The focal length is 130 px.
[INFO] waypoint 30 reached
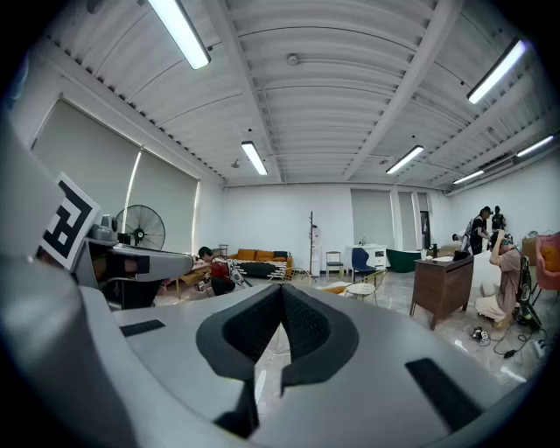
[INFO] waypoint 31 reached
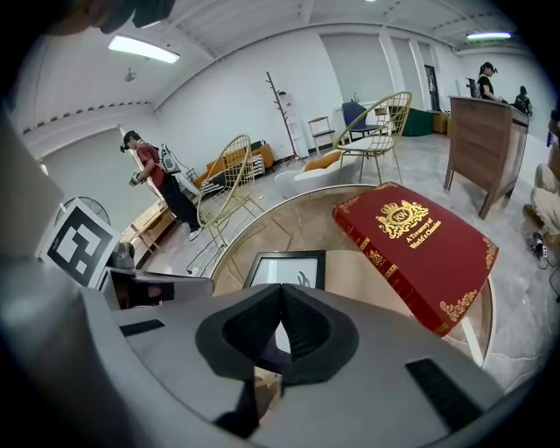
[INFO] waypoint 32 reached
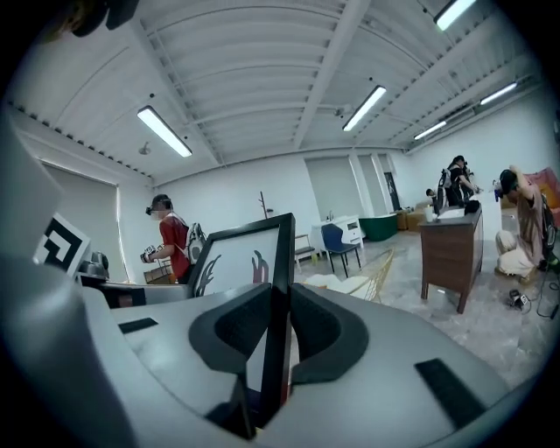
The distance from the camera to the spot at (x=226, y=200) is 2.94 metres.
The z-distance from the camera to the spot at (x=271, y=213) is 2.91 metres.
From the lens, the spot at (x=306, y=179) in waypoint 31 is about 0.97 metres away.
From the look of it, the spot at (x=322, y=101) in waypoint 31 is 2.08 metres from the camera.
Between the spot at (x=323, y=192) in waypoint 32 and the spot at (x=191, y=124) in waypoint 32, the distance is 3.07 metres.
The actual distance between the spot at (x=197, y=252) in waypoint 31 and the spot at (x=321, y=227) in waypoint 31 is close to 1.36 metres.
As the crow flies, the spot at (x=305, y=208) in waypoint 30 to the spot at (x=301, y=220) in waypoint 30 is 0.40 metres.
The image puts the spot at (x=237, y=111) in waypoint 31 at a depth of 2.26 metres.
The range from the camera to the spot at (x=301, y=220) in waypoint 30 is 3.81 metres.
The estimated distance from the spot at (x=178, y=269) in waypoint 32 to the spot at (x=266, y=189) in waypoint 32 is 2.45 metres.
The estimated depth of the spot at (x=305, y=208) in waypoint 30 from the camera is 3.85 metres.
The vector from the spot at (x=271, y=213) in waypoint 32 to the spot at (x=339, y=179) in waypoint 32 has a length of 2.10 metres.
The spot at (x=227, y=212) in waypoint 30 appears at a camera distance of 4.14 metres.
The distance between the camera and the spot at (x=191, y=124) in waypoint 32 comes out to 1.39 metres.
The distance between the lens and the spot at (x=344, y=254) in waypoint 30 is 3.45 metres.
